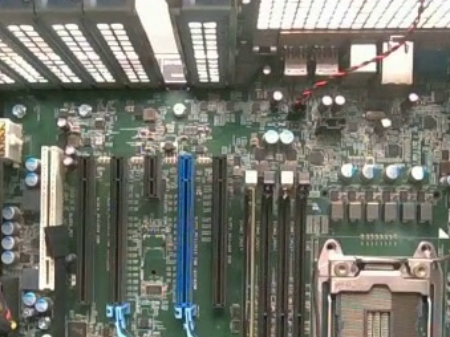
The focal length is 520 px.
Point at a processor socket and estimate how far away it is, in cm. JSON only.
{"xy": [378, 305], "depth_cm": 31.0}
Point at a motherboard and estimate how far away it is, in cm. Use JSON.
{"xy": [263, 235], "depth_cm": 31.5}
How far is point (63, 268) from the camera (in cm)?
30.9
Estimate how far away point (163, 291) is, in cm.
32.1
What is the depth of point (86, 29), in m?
0.23
